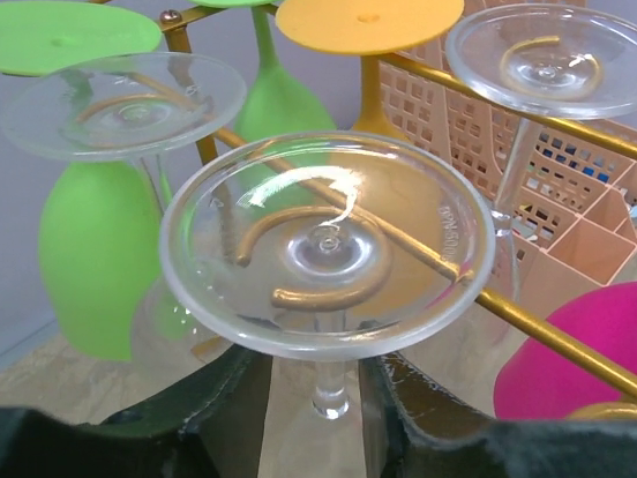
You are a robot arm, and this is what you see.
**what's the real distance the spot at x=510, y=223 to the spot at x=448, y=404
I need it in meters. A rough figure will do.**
roughly 0.14 m

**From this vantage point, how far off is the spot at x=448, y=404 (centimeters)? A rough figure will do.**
roughly 8 cm

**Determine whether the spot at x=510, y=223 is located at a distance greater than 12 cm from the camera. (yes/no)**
yes

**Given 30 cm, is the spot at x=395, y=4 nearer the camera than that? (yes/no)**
yes

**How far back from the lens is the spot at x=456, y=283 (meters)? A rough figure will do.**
roughly 0.09 m

